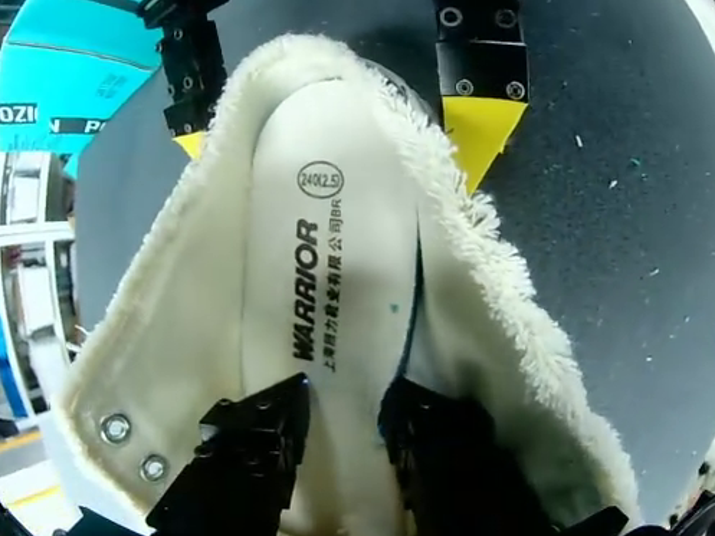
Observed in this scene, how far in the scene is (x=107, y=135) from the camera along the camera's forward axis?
0.229m

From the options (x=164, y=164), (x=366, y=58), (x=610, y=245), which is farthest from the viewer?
(x=164, y=164)

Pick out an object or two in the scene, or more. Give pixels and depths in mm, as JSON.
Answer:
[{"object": "insole", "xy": [330, 262], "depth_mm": 93}]

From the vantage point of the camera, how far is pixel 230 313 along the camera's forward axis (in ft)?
0.351

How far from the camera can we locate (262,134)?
9.3 centimetres

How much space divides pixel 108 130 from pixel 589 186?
0.406 metres

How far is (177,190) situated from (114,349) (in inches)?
1.91

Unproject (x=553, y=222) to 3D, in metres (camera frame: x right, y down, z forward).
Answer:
(0.064, -0.015, 0.085)

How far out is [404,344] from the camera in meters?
0.090

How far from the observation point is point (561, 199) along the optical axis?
8.2cm

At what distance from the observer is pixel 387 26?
0.098 m

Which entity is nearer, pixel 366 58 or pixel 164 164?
pixel 366 58

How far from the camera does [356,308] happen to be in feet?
0.296

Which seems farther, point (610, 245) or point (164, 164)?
point (164, 164)

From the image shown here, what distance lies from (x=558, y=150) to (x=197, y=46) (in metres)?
0.129

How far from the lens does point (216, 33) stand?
7.9cm

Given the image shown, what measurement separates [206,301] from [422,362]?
0.075m

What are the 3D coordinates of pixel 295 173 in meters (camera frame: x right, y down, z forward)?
(-0.019, -0.030, 0.092)
